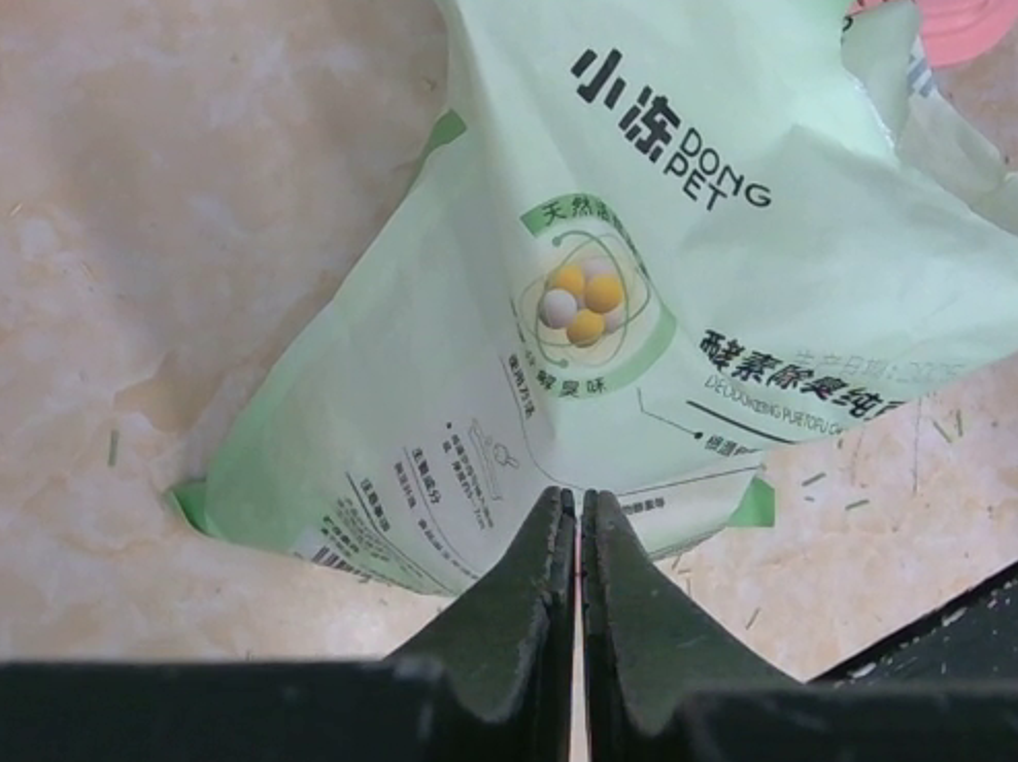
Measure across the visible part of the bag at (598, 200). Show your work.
Physical span ≈ 24.3 cm
Endpoints: (254, 398), (915, 19)
Apparent span = sqrt((915 - 254)^2 + (398 - 19)^2) = 762 px
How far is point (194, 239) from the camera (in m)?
0.368
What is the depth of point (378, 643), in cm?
38.6
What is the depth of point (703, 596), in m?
0.437
